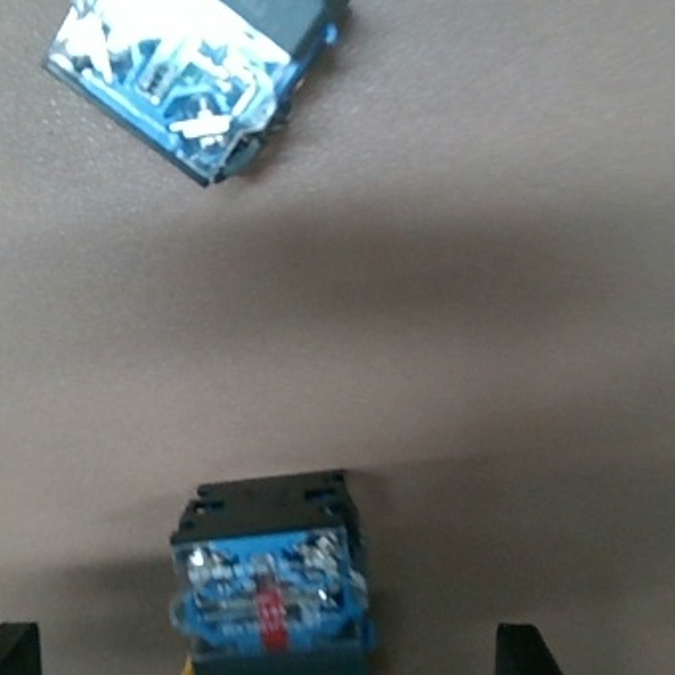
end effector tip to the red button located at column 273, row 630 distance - 17 mm.
